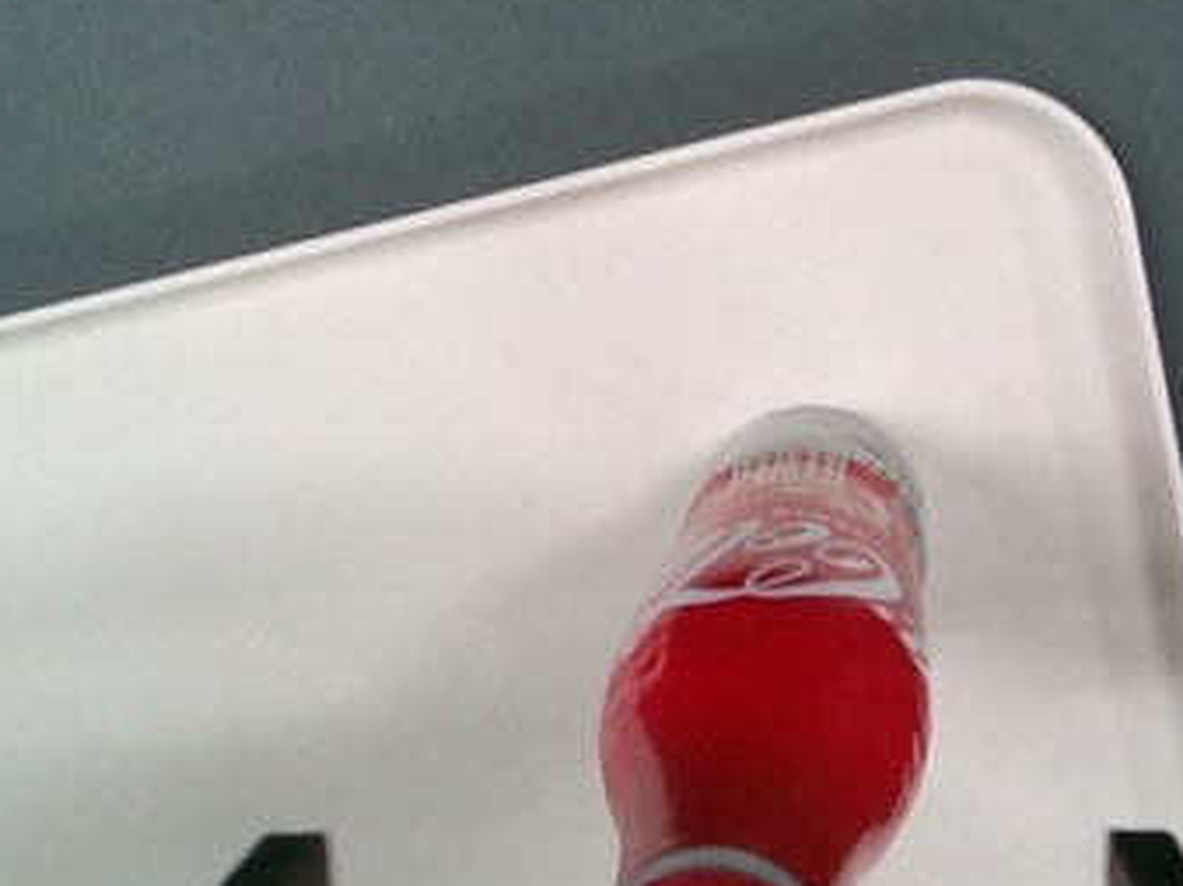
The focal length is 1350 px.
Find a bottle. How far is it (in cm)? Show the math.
Position in the image: (754, 765)
Edge pixels: (605, 757), (893, 829)
Size in pixels = √((893 − 605)² + (829 − 757)²) = 297 px
Real size ≈ 4.0 cm
Depth = focal length × real size / size in pixels = 1350 × 4.0 / 297 = 18.2 cm
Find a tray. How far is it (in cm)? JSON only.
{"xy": [180, 572], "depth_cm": 32.8}
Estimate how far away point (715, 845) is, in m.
0.15
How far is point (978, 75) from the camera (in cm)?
29.3
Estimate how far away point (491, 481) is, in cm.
31.8
